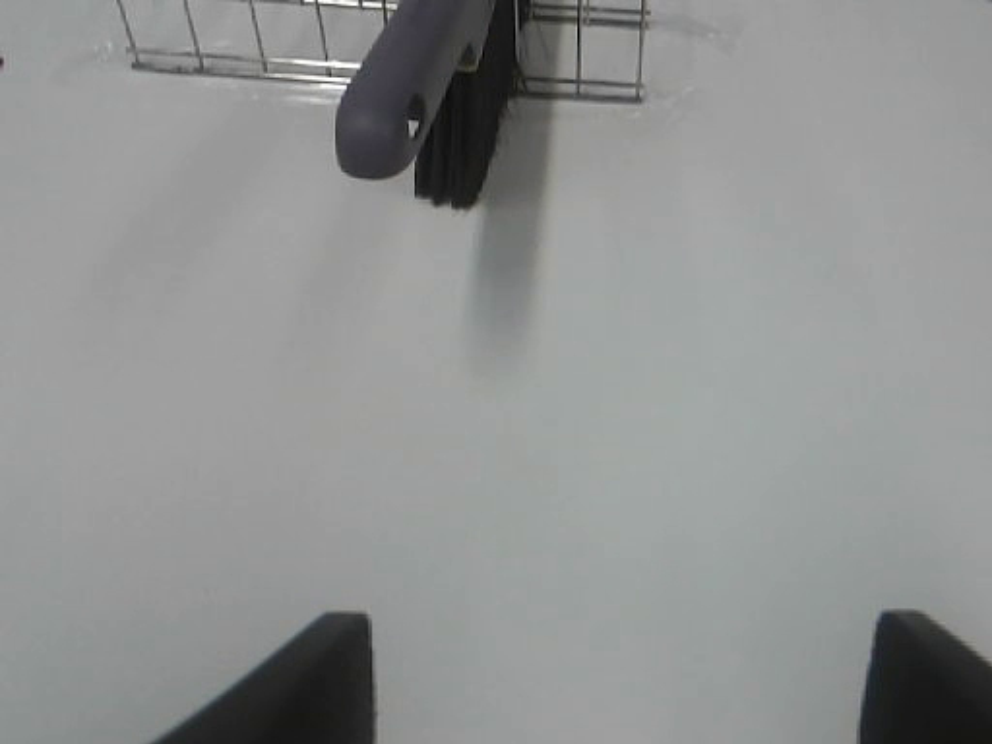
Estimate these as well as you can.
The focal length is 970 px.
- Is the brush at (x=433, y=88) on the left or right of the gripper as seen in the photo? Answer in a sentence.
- In the photo, the brush at (x=433, y=88) is found to the left of the gripper.
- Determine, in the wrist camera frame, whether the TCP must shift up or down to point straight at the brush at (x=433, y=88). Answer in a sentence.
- To be aimed dead at the brush at (x=433, y=88), I should move in my camera view up.
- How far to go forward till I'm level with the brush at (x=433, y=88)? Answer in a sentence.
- Only counting the approach direction, the brush at (x=433, y=88) is forward of the fingertip plane by 28.5 cm.
